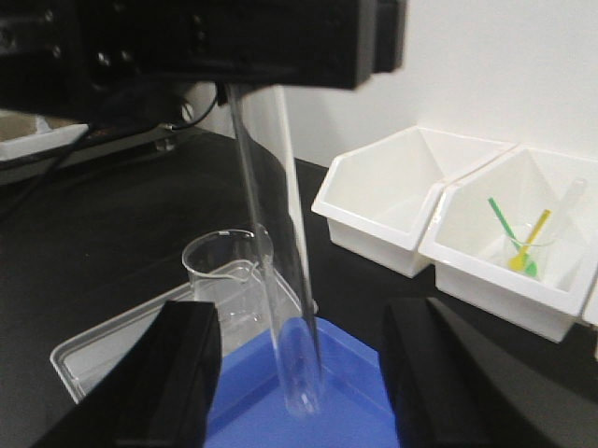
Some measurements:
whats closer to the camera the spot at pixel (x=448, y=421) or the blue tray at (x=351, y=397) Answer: spot at pixel (x=448, y=421)
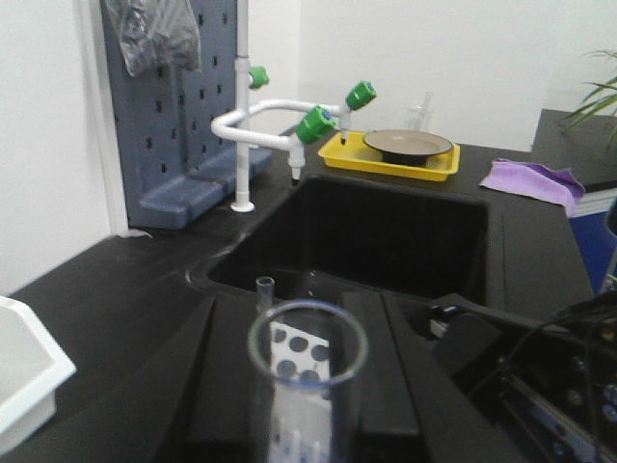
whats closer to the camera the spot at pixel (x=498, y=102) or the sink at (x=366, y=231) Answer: sink at (x=366, y=231)
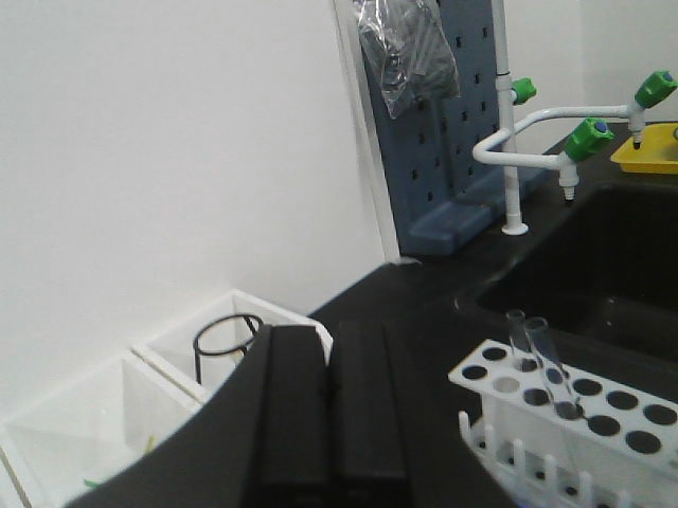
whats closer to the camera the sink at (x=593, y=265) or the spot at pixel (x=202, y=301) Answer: spot at pixel (x=202, y=301)
